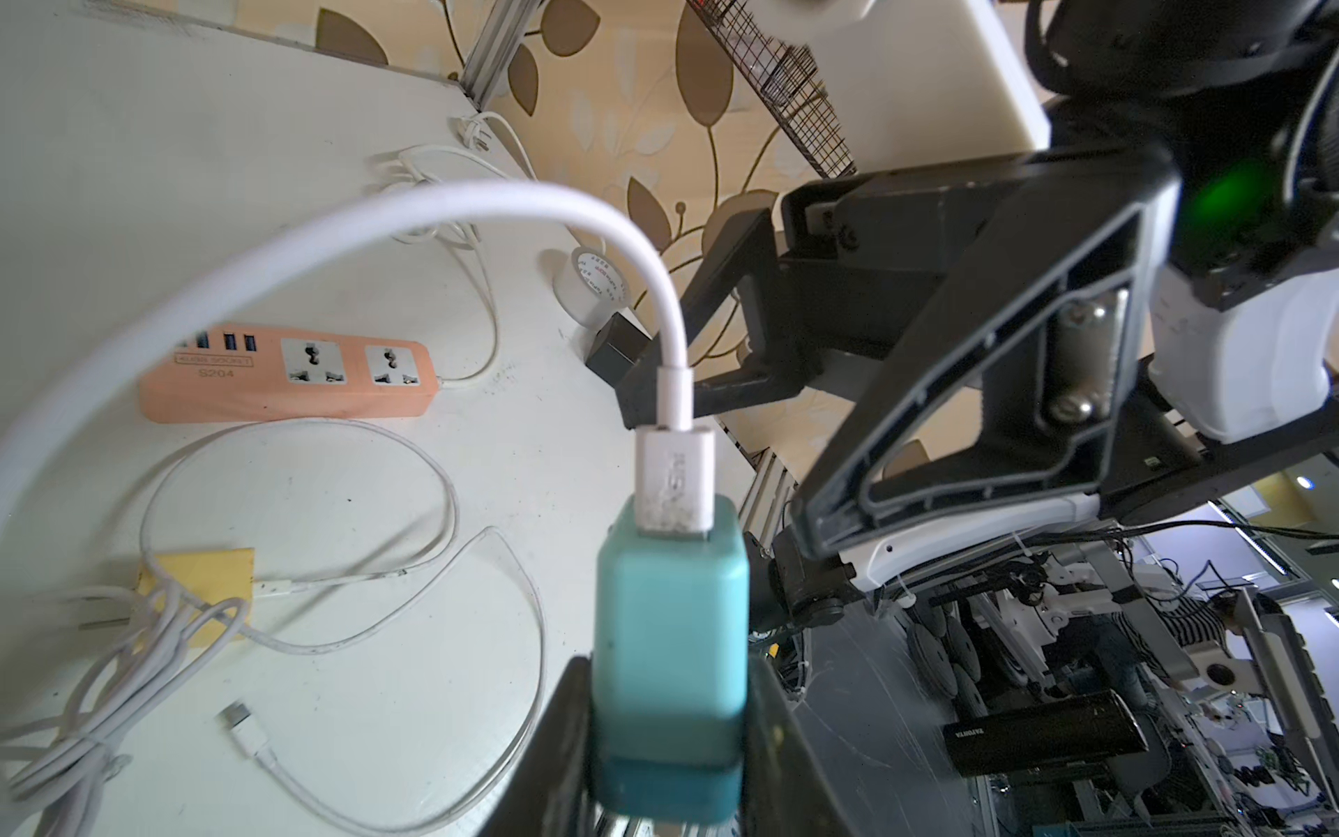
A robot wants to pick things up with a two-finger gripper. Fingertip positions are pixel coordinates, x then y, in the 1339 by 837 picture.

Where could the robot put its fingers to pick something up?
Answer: [[110, 520], [257, 637]]

